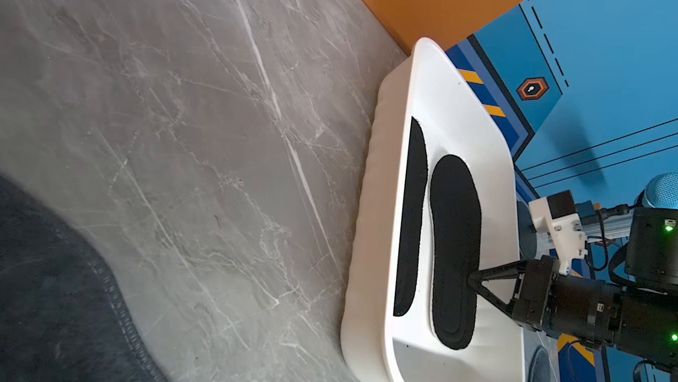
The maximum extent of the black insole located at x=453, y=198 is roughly 24.6 centimeters.
